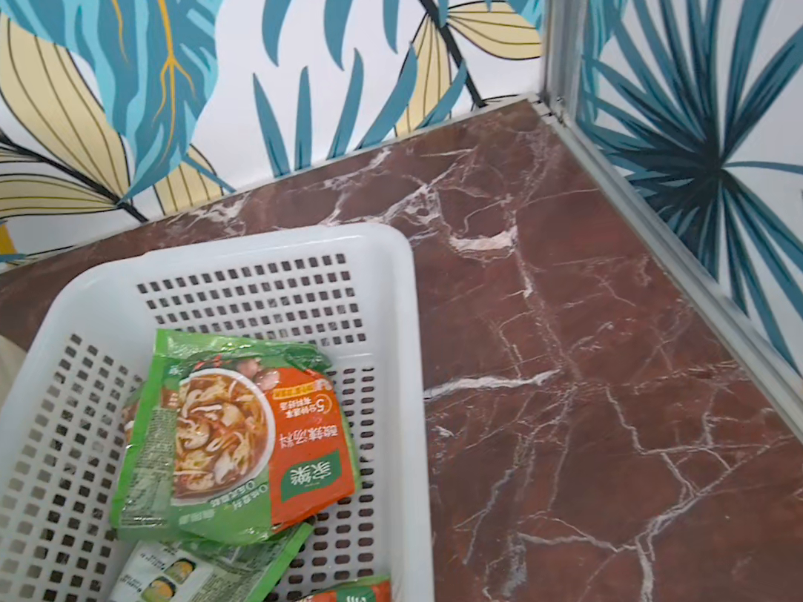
Tell me how wide the bag at (237,448) is. [cm] Digits only. 16.4
Please compare the bag at (237,448) and the white basket at (30,560) and say which is nearer to the camera. white basket
distance from camera to the bright green packet at (193,588) (cm)? Digits only. 32.8
